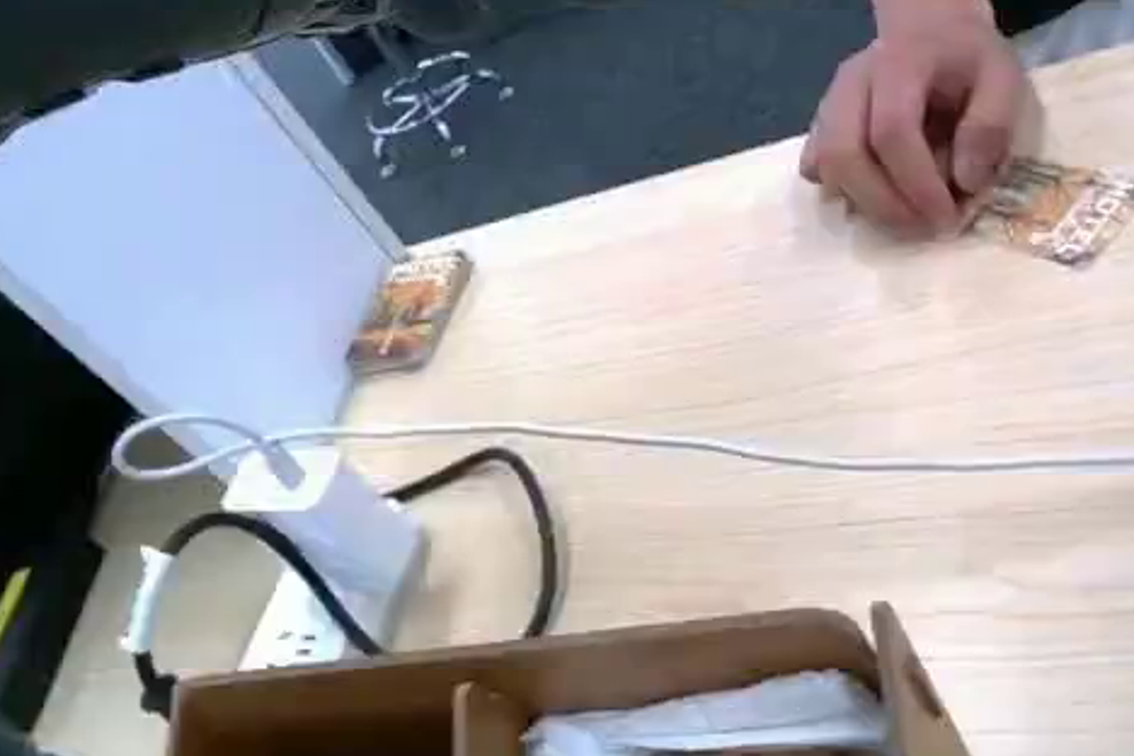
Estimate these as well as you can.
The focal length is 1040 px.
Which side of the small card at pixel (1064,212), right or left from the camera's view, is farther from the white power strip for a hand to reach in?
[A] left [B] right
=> B
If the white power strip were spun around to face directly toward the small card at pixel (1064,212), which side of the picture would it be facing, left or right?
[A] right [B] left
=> A
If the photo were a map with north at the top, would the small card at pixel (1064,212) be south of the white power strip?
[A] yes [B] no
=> B
